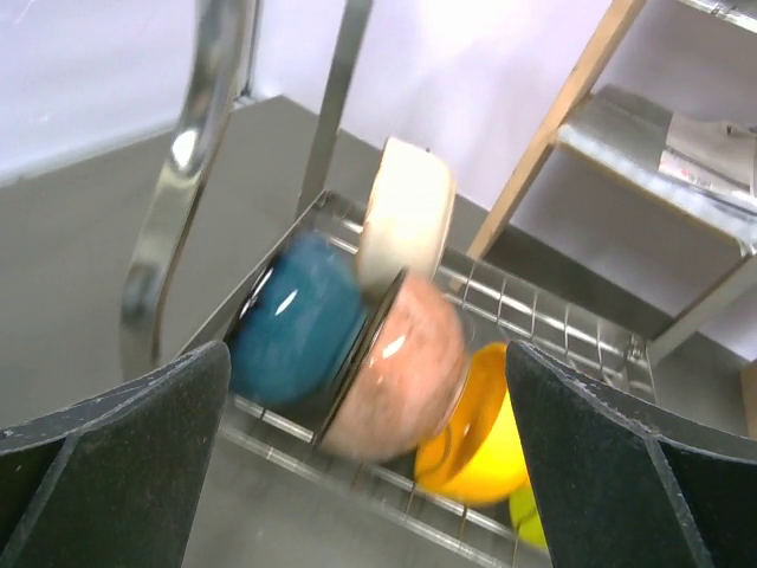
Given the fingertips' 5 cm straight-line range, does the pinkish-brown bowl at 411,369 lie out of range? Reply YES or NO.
YES.
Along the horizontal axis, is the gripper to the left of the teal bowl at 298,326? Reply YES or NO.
NO.
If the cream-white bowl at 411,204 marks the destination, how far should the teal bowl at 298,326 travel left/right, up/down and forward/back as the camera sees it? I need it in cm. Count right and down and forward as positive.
7.0, -8.3, 6.8
